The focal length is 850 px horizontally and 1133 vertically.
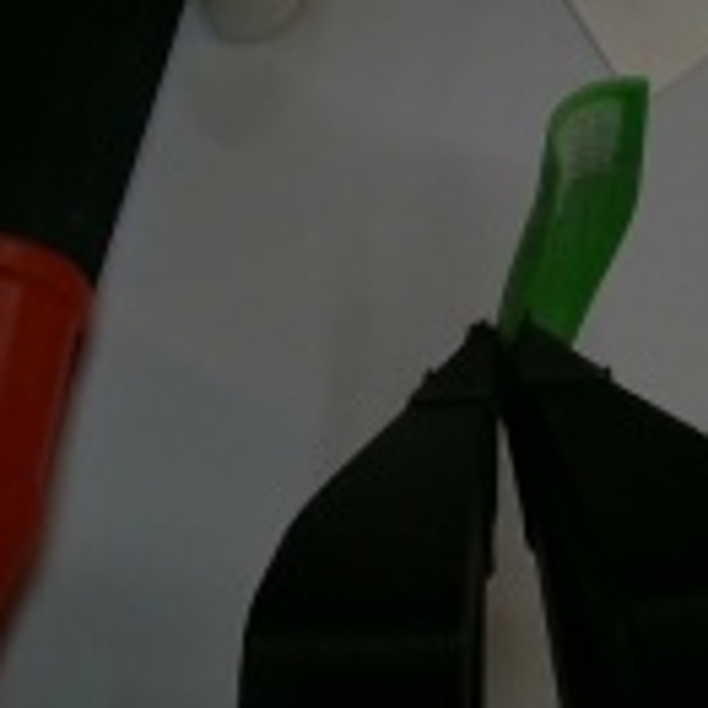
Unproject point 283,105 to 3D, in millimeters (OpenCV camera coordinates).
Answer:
(-19, -51, 233)

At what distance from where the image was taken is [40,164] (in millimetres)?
214

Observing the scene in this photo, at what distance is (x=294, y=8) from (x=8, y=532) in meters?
0.119

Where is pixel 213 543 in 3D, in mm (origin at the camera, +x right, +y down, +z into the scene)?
(-31, 32, 205)

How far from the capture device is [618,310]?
250 mm

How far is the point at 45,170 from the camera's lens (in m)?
0.214

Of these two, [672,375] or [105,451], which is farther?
[672,375]

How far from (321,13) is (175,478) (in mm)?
106

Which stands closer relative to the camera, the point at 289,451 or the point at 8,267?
the point at 8,267

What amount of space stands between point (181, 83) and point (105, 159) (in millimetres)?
25

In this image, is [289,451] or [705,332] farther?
[705,332]

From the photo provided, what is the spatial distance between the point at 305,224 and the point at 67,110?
0.203ft

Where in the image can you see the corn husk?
(586, 208)

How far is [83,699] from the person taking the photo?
192 mm

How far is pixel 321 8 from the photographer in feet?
0.801

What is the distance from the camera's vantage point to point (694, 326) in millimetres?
256

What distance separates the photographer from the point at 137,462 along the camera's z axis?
205mm

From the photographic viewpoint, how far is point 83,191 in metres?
0.215
